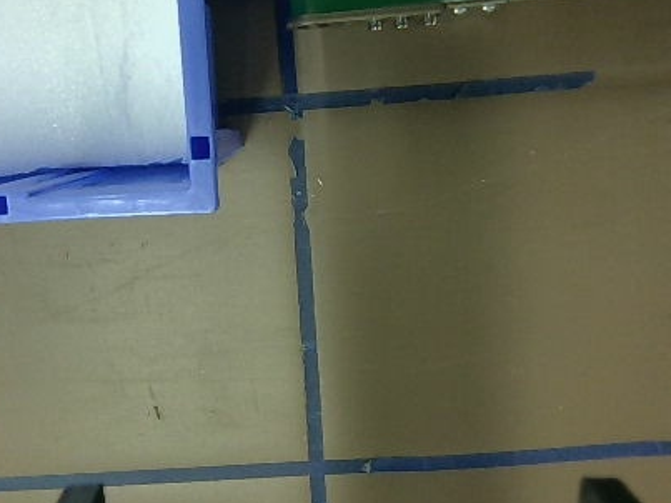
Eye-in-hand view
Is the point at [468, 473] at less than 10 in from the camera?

Nope

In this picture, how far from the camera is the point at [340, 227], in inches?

Looks like 19.2 in.

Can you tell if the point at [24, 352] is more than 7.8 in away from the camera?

Yep

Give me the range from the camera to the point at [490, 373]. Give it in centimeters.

Maybe 50.9 cm.

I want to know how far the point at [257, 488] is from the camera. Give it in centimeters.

51.6 cm.

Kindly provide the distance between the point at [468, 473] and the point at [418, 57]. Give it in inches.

About 10.6 in, straight-line.

